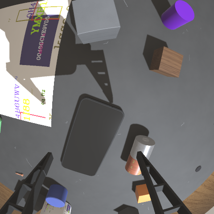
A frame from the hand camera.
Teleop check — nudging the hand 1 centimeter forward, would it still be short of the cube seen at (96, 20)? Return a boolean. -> true
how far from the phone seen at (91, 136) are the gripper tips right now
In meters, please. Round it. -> 0.06 meters, roughly.
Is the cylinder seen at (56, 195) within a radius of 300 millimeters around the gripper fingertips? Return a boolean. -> true
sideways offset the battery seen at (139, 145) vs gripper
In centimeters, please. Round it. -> About 6 centimeters right.
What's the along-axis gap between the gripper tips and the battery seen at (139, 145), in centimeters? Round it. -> It's 4 centimeters.
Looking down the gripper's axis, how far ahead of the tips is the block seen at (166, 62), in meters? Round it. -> Around 0.05 meters forward.
